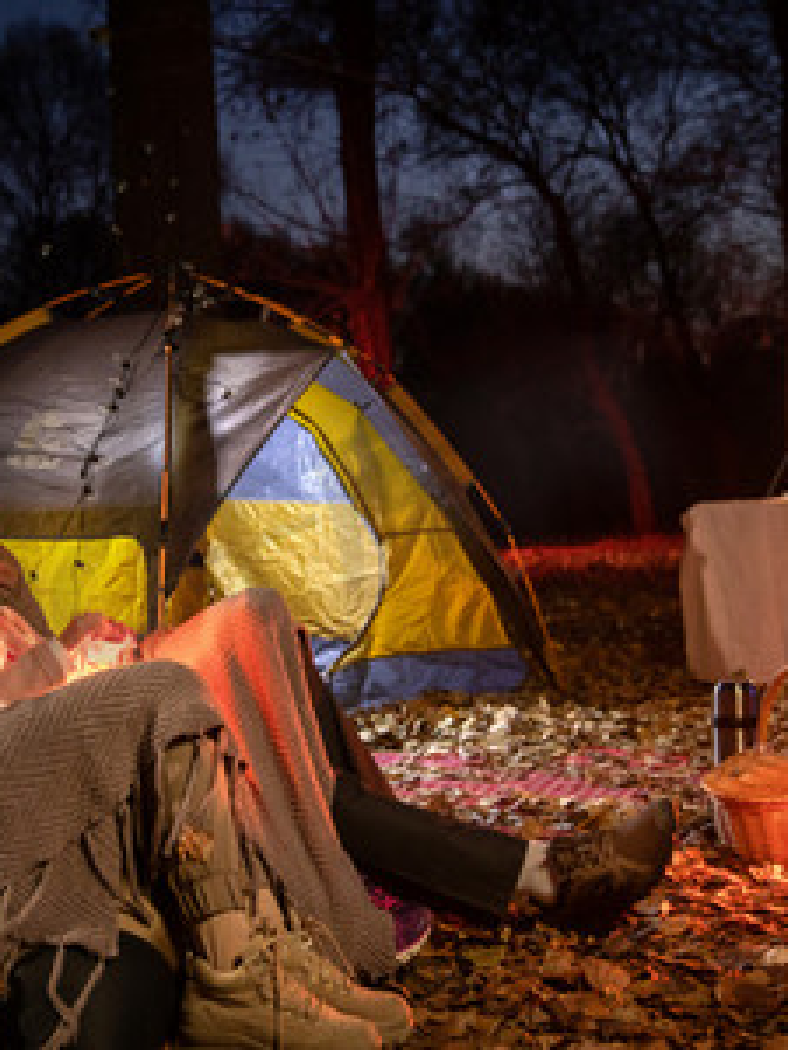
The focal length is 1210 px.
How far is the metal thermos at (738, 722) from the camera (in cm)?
367.4
